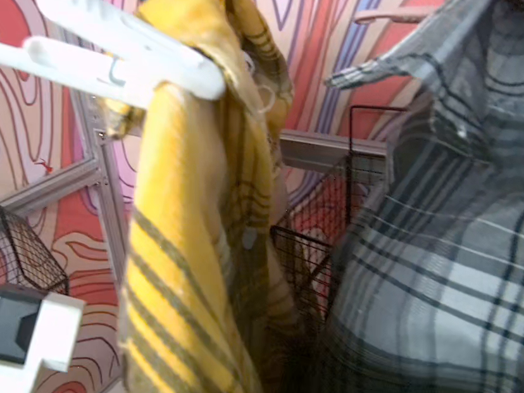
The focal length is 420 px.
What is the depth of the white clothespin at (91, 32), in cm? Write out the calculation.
Real size ≈ 2.9 cm
Edges: (74, 88), (101, 0)
Apparent size = √((101 - 74)² + (88 - 0)²) = 92 px
Depth = focal length · real size / apparent size = 420 · 2.9 / 92 = 13.2 cm
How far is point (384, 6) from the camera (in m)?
0.392
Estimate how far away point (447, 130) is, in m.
0.152
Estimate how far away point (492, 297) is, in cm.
15.1
